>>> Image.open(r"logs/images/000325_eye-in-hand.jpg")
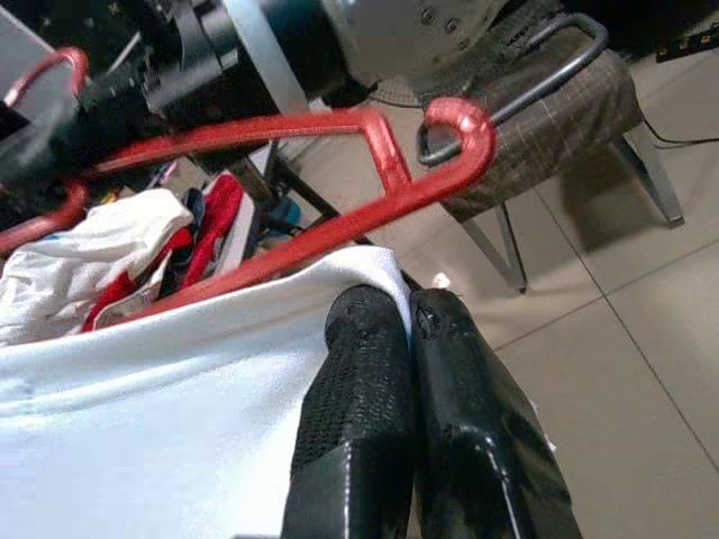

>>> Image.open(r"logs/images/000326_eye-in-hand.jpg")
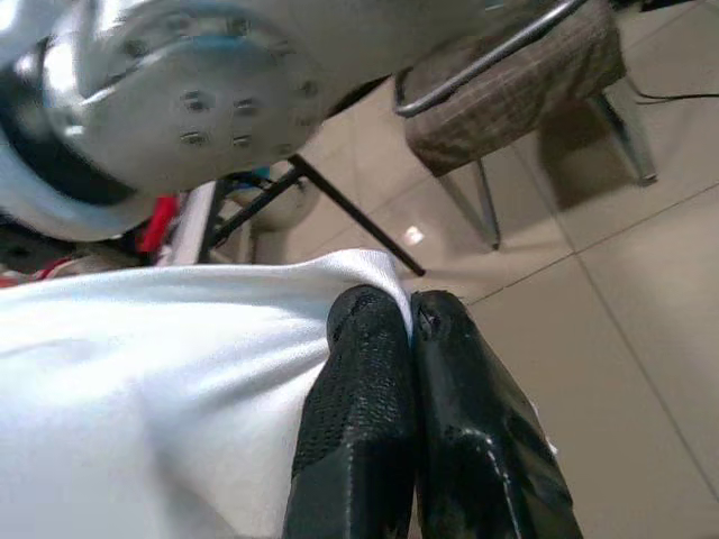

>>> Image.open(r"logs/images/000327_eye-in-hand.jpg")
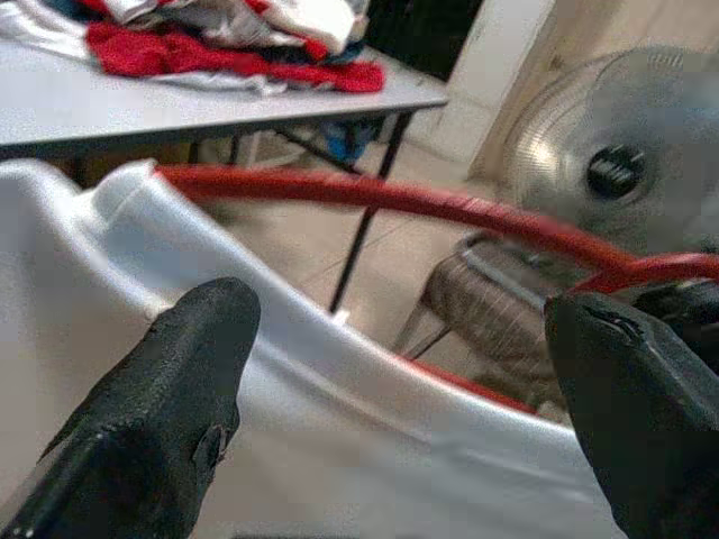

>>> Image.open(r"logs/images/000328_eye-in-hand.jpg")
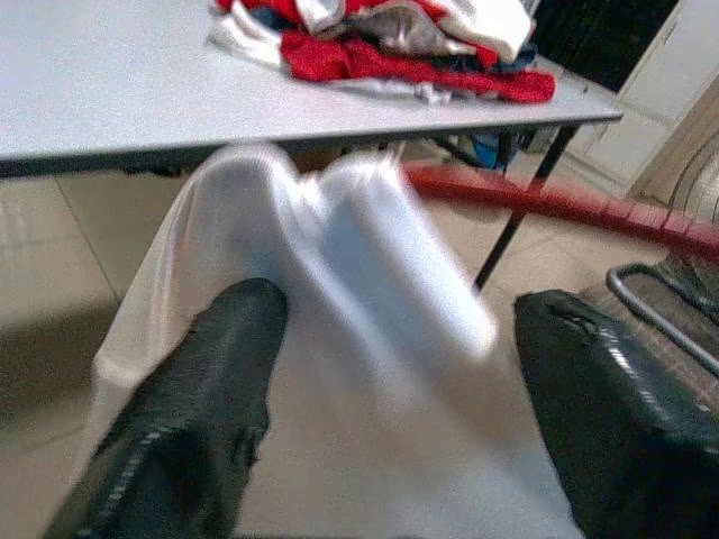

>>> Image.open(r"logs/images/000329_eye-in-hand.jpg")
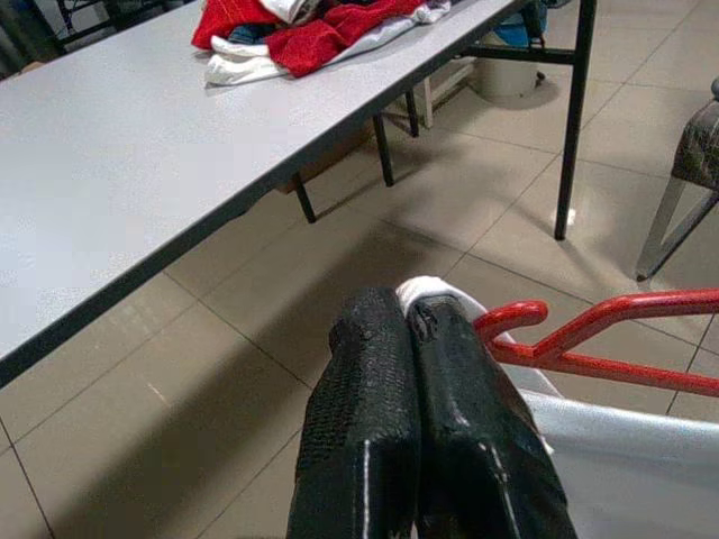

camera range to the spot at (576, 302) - 107.1 centimeters
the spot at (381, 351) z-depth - 6.8 centimeters
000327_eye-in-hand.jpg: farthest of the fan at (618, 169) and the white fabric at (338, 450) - The fan
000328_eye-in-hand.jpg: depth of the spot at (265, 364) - 8.9 centimeters
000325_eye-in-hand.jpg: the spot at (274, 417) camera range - 10.4 centimeters
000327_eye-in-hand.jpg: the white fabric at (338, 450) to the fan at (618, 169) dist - 95.1 centimeters
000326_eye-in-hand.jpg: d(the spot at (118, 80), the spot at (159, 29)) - 2.0 centimeters
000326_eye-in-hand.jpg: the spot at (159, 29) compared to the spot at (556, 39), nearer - The spot at (159, 29)
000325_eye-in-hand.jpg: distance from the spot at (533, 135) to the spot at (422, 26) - 79.3 centimeters
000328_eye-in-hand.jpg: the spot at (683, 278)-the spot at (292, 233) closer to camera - The spot at (292, 233)
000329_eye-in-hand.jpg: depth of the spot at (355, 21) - 48.7 centimeters
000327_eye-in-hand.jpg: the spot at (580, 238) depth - 11.5 centimeters
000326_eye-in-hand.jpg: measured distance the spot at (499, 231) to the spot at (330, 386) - 115.9 centimeters
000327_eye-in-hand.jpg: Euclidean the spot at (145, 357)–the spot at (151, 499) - 1.9 centimeters
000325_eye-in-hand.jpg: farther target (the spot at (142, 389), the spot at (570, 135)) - The spot at (570, 135)
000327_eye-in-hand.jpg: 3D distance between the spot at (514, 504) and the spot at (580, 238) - 7.6 centimeters
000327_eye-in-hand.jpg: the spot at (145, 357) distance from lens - 6.6 centimeters
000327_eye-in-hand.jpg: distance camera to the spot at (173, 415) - 6.3 centimeters
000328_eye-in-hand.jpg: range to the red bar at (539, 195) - 8.4 centimeters
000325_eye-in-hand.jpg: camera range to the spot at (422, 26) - 15.2 centimeters
